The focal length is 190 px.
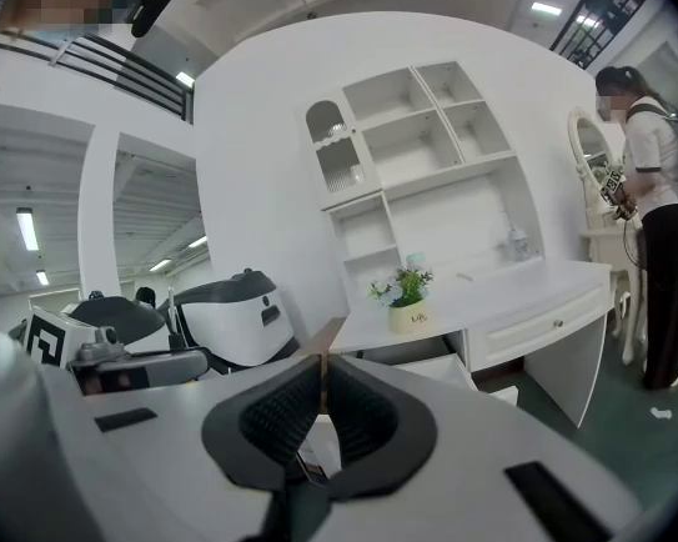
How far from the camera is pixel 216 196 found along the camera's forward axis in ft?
4.35

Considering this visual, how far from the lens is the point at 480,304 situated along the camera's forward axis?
51.9 cm

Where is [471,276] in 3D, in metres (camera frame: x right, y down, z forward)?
(0.626, 0.029, 0.801)

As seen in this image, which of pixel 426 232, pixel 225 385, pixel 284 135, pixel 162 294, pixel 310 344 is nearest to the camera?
pixel 225 385

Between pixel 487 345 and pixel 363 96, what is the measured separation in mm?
1287

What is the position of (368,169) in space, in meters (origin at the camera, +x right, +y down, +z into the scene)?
(0.137, -0.452, 0.776)

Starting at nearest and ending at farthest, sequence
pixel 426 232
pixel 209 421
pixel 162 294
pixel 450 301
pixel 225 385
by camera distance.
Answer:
pixel 209 421 < pixel 225 385 < pixel 450 301 < pixel 426 232 < pixel 162 294

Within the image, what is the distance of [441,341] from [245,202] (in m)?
1.49

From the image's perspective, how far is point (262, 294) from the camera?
874 millimetres

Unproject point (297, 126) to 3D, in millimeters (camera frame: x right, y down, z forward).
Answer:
(-208, -760, 832)

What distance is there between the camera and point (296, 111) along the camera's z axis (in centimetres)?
82.4

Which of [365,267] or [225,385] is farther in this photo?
[365,267]

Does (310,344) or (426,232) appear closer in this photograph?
(310,344)

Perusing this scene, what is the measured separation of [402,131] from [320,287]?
1.00 m

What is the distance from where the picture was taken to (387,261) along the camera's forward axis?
1.04m

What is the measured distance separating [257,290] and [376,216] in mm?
743

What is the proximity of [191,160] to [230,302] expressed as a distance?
1787 millimetres

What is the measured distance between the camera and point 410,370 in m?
0.56

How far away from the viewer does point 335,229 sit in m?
0.89

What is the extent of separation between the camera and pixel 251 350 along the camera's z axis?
2.308ft

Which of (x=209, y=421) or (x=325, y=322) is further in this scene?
(x=325, y=322)

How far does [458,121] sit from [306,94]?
3.341 ft

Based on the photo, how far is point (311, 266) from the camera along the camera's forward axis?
1151 mm
